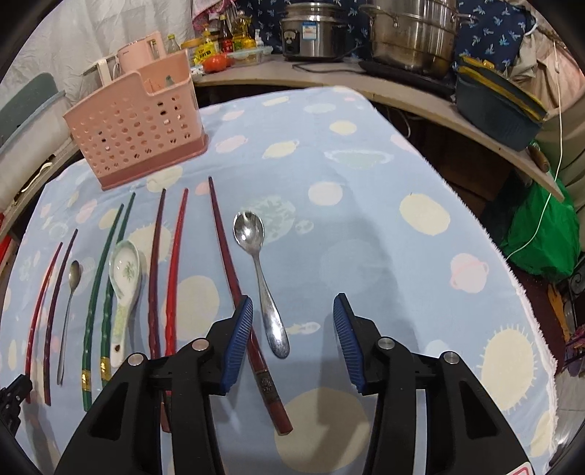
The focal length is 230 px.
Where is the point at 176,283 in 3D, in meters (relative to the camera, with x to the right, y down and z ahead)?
(-0.091, 0.029, 0.157)

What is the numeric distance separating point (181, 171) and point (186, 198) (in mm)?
59

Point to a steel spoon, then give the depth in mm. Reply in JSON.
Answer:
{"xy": [261, 277], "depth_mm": 153}

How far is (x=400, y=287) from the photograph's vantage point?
0.136 meters

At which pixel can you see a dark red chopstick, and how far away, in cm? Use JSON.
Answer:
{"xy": [234, 277], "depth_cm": 15.6}

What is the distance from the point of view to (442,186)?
0.190 meters

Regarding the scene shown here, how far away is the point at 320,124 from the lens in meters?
0.265

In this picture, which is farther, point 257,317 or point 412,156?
point 412,156

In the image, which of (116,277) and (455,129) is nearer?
(116,277)

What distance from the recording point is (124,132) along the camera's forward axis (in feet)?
0.647

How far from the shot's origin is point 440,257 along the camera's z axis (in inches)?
5.71

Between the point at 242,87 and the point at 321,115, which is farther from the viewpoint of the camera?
the point at 242,87

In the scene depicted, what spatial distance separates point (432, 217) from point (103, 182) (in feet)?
1.368

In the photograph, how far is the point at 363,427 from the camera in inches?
3.52

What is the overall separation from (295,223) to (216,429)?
157 millimetres

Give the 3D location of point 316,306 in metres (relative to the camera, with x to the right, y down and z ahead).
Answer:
(0.014, 0.037, 0.138)

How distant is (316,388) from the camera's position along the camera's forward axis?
10.8cm

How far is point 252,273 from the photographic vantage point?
6.15 inches
